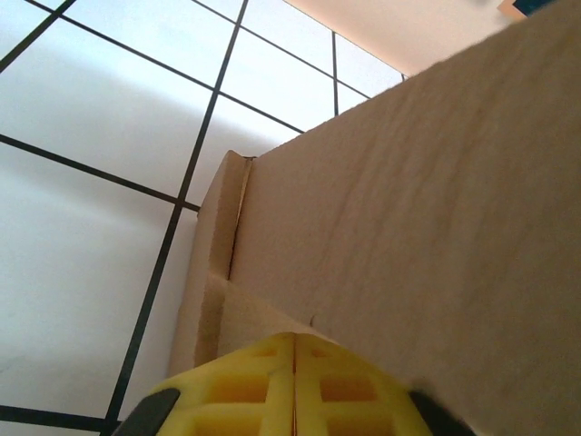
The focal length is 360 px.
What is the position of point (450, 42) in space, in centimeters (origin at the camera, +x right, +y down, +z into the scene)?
(20.0, -21.9, 43.9)

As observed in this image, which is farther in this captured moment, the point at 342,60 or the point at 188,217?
the point at 342,60

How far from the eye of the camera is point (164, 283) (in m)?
0.156

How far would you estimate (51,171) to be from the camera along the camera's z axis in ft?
0.518

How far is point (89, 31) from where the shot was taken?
0.215 m

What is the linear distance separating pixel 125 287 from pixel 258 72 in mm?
201

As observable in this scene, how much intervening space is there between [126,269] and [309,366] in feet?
0.354

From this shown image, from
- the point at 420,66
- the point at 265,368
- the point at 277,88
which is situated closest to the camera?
the point at 265,368

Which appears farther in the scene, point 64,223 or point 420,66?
point 420,66

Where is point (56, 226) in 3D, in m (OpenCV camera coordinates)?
(-0.095, 0.003, 0.146)

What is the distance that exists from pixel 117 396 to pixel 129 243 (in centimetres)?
6.2

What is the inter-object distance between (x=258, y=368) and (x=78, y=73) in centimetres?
19.7

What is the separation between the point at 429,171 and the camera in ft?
0.211

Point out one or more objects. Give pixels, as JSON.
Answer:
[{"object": "box", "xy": [408, 226]}]

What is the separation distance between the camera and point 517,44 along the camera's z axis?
54mm

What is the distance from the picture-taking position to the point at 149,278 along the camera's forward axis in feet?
0.506

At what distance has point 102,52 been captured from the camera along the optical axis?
8.29 inches

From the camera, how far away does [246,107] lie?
25.0cm
